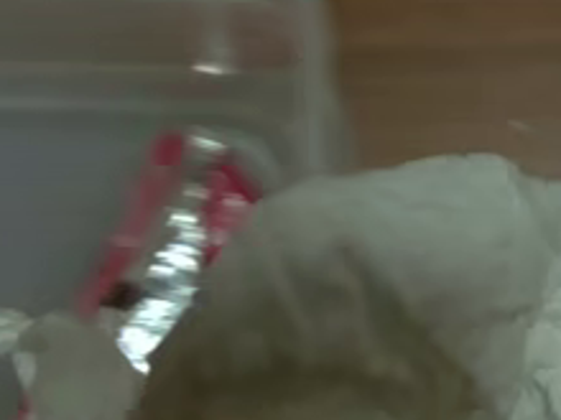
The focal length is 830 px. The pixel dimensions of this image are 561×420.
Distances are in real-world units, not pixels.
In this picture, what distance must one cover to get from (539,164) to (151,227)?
14.4 cm

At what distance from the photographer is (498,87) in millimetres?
311

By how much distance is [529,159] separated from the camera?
0.994ft

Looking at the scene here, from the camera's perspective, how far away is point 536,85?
30.9 centimetres

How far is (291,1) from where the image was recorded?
0.214 m

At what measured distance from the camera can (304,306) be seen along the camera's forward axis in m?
0.117

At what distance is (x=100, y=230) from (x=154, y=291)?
37 millimetres

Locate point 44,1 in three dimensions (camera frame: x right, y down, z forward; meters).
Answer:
(-0.063, -0.057, 0.241)

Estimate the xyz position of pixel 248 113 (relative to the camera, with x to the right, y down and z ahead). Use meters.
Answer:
(-0.010, -0.036, 0.312)

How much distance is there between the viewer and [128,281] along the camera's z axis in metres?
0.301

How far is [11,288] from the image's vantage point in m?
0.317

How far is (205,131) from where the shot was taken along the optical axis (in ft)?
1.040

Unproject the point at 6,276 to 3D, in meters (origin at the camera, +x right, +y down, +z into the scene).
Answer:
(-0.096, 0.024, 0.318)

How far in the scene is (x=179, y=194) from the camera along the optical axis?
309 mm
